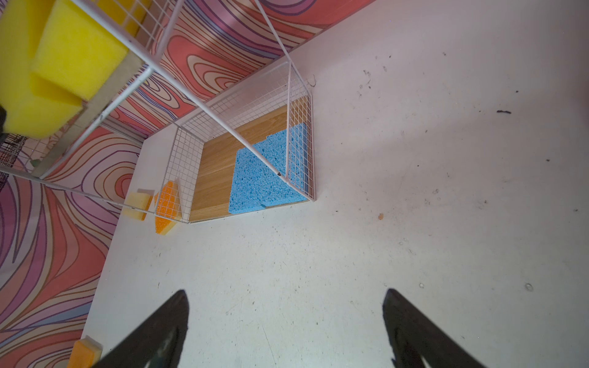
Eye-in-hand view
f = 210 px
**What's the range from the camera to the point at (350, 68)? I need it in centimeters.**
36.3

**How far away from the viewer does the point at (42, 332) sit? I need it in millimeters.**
548

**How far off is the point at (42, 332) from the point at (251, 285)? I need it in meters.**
0.671

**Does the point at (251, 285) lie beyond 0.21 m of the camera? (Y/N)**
Y

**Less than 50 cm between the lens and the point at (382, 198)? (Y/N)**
Y

